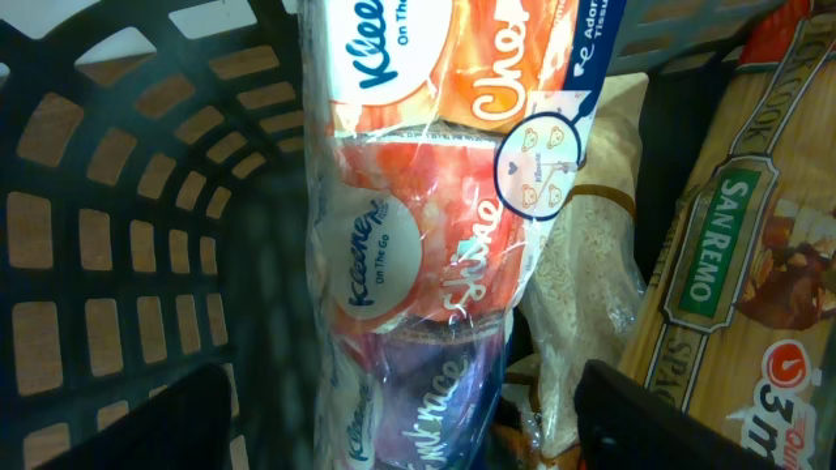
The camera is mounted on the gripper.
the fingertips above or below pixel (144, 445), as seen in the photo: above
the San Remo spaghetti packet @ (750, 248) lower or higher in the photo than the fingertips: higher
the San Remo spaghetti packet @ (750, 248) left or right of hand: right
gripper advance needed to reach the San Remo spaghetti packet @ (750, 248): 8.2 cm
